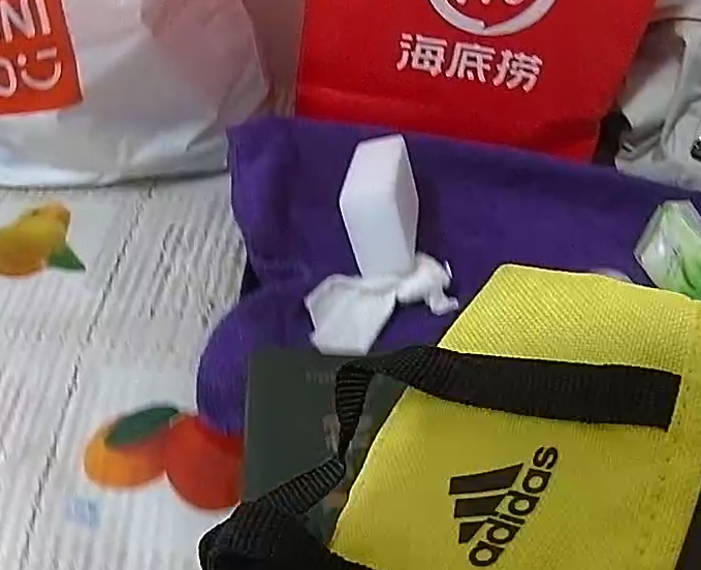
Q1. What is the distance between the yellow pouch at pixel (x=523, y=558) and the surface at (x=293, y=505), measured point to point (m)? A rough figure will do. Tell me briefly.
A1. Close to 0.04 meters.

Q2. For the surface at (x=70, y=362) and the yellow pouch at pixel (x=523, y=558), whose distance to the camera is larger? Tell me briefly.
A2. The farther one is the surface at (x=70, y=362).

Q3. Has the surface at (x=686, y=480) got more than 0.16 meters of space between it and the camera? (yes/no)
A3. no

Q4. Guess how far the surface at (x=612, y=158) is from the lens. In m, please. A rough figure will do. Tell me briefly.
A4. I'd estimate 0.51 meters.

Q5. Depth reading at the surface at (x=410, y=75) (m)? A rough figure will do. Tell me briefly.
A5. It's 0.42 meters away.

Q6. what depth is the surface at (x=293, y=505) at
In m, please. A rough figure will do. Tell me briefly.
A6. Estimated at 0.11 meters.

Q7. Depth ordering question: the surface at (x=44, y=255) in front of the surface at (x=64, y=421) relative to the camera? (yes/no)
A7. no

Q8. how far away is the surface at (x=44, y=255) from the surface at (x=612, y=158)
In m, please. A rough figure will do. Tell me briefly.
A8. 0.45 meters or so.

